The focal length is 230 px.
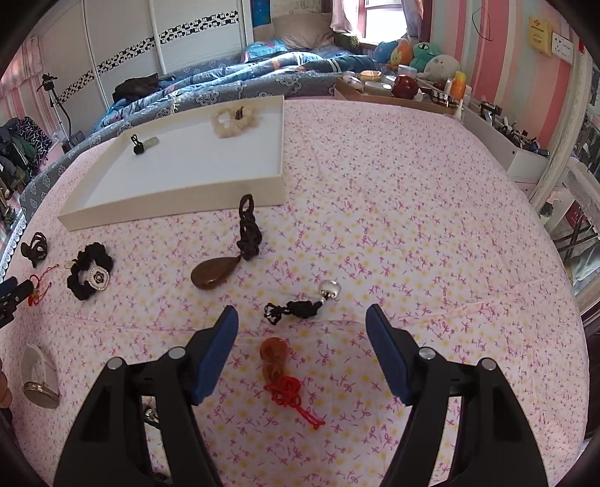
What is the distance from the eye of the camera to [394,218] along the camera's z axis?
7.87 inches

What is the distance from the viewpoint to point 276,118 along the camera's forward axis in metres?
0.332

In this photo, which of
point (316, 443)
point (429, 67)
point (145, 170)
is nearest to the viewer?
point (316, 443)

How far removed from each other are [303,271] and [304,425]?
0.357ft

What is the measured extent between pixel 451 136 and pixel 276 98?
1.035ft

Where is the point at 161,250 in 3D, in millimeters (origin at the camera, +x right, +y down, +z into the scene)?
(-129, 4, 186)

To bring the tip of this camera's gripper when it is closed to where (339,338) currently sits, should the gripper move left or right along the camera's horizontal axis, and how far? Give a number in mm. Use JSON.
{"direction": "right", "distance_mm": 24}

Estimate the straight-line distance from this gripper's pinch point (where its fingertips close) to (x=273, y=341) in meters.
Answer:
0.031

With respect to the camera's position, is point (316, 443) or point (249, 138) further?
point (249, 138)

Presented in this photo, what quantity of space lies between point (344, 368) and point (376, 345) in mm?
44

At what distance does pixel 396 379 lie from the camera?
0.069m

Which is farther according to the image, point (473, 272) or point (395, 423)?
point (473, 272)

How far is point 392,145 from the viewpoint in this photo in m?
0.283

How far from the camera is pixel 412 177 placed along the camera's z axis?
0.239 m

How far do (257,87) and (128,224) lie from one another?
641mm

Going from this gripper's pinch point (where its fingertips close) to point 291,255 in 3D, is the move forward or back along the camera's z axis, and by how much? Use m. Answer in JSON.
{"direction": "forward", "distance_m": 0.050}

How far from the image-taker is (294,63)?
3.474ft

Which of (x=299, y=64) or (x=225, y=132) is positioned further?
(x=299, y=64)

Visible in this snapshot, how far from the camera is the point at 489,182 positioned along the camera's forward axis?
24.1cm

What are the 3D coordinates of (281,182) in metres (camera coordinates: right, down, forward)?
(-0.017, -0.054, 0.191)

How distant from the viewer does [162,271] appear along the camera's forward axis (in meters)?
0.173

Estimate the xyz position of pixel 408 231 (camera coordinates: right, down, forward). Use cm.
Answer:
(9.7, -1.3, 19.1)

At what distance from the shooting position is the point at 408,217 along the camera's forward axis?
0.662ft

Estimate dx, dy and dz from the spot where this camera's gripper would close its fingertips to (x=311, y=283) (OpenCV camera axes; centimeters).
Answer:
(0.7, -0.9, 3.5)

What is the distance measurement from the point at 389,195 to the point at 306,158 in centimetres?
10.7

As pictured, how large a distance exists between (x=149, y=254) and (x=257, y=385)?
152mm

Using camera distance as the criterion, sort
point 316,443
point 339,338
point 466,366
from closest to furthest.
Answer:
point 466,366
point 316,443
point 339,338
